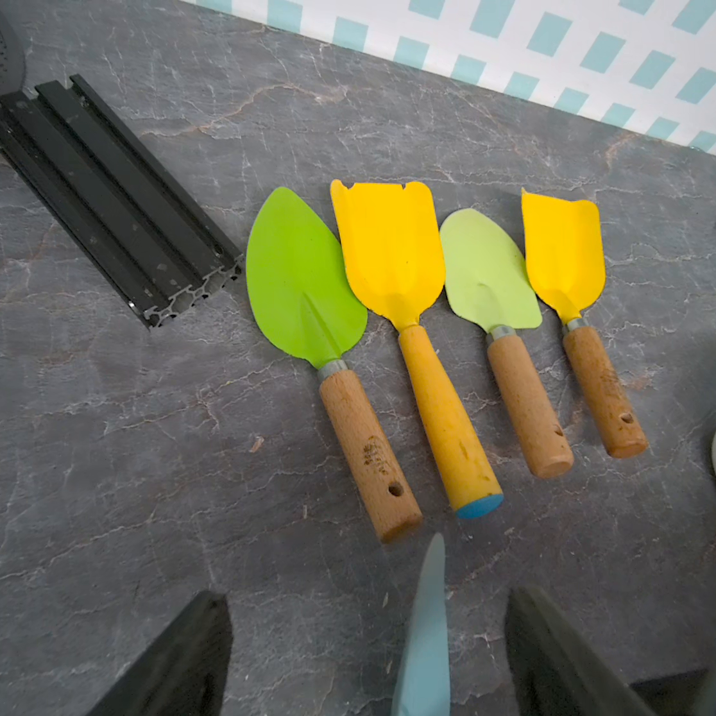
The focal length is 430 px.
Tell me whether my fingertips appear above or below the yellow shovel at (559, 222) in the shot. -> In the shot, the fingertips are below the yellow shovel at (559, 222).
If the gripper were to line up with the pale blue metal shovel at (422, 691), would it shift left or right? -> I'm going with right.
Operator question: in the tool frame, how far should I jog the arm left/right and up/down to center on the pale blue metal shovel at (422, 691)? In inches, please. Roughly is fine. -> The gripper should go 1in right and 4in down.
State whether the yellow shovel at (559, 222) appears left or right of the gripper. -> Going by the photo, right.
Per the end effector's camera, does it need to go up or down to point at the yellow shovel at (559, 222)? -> The gripper should go up.
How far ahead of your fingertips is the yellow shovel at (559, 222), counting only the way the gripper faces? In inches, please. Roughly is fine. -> Approx. 11in.
